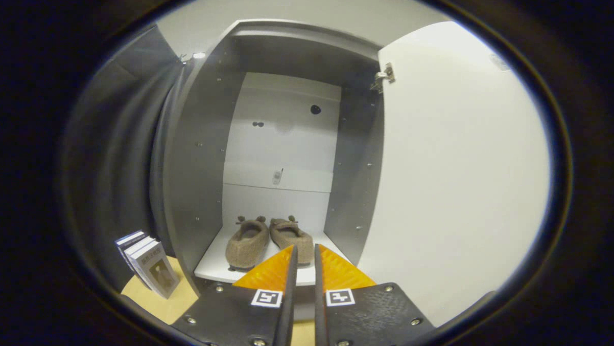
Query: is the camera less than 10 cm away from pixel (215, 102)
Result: no
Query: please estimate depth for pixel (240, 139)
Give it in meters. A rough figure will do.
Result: 0.48 m
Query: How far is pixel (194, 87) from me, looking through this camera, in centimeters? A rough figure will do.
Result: 19 cm
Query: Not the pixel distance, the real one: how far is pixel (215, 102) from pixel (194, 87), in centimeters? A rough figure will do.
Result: 11 cm
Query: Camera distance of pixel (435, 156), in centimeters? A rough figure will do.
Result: 17 cm
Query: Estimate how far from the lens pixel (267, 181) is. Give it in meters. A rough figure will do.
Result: 0.50 m
